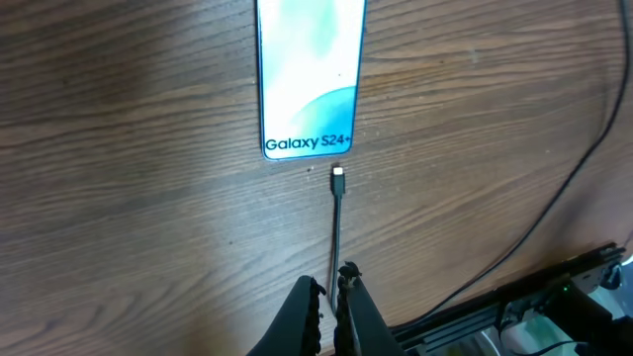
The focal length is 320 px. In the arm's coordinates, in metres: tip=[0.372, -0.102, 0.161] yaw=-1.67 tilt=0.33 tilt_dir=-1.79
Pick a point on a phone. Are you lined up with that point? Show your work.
Phone: pixel (311, 29)
Spot straight below the gripper: (242, 119)
Offset right in the picture ≈ 0.051 m
Offset up in the picture ≈ 0.060 m
Picture right, in the arm's axes = (cos(yaw), sin(yaw)) = (cos(-1.67), sin(-1.67)) = (-0.099, -0.995)
Picture up, in the arm's axes = (-sin(yaw), cos(yaw)) = (0.995, -0.099)
Move = offset right × picture right + offset up × picture up = 0.051 × (-0.099, -0.995) + 0.060 × (0.995, -0.099) = (0.055, -0.057) m
Target = tip + move = (0.372, -0.102) + (0.055, -0.057) = (0.427, -0.159) m
Distance to move = √(0.055² + (-0.057)²) = 0.079 m
Lined up (within 0.02 m)? 0.079 ≥ 0.02, so no
